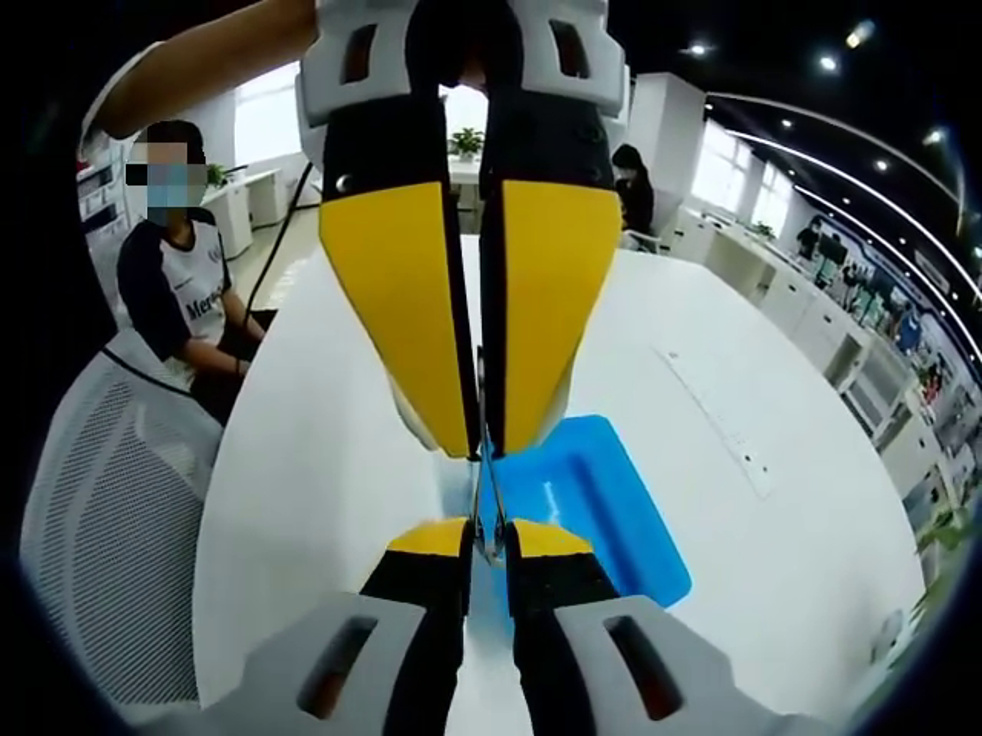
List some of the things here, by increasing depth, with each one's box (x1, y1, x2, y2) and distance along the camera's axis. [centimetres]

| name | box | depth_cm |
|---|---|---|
| blue plastic tray | [480, 416, 692, 607] | 27.2 |
| green potted plant | [448, 127, 483, 161] | 246.5 |
| white cabinet | [661, 209, 718, 264] | 265.6 |
| white cabinet | [247, 170, 288, 228] | 271.9 |

